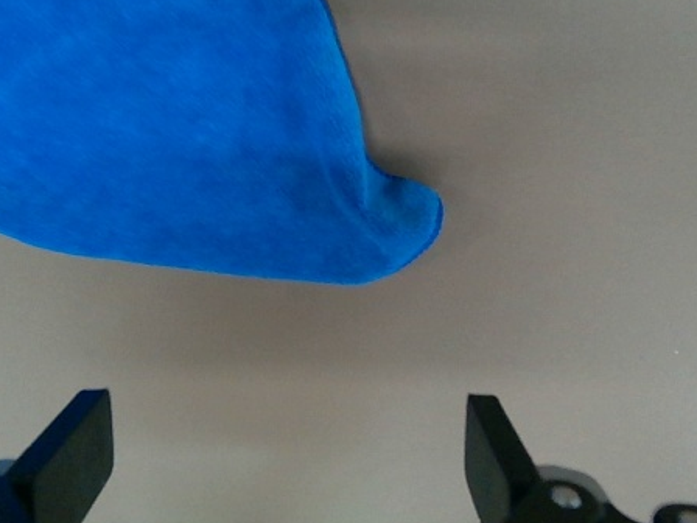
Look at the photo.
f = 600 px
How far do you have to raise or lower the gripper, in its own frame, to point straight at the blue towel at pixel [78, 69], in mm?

Up 103 mm.

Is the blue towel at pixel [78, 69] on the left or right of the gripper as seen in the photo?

Left.

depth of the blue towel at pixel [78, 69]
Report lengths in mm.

303 mm.

